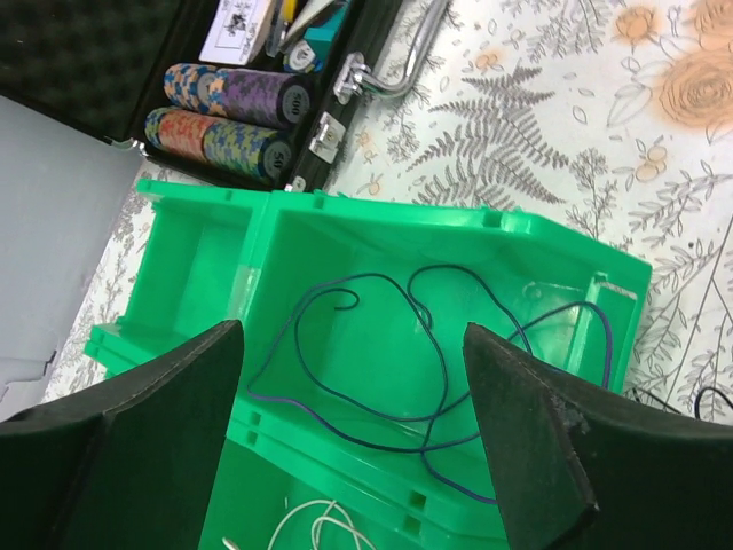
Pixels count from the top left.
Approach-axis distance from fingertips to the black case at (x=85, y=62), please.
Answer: 0.312 m
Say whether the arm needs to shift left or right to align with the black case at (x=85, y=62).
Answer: left
